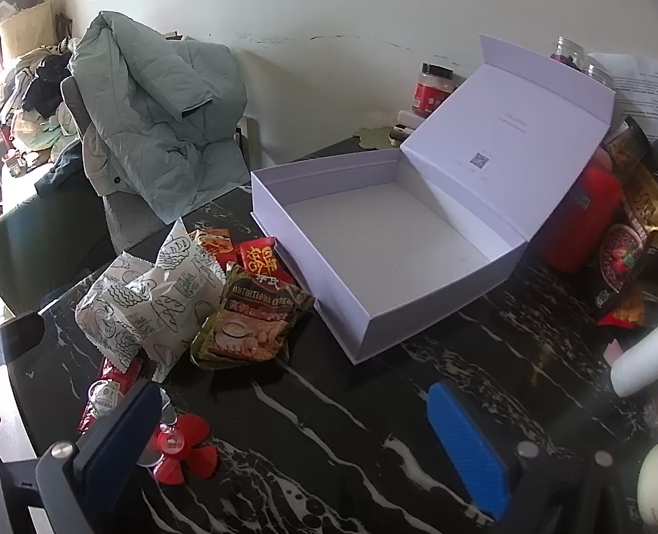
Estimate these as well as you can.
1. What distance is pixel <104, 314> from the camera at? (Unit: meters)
around 0.203 m
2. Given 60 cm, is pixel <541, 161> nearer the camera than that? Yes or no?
yes
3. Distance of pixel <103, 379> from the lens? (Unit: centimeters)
around 19.5 cm
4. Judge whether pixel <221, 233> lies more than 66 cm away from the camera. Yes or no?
no
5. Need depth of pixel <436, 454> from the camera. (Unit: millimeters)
around 193 mm
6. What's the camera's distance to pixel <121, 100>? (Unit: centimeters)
around 54.9 cm
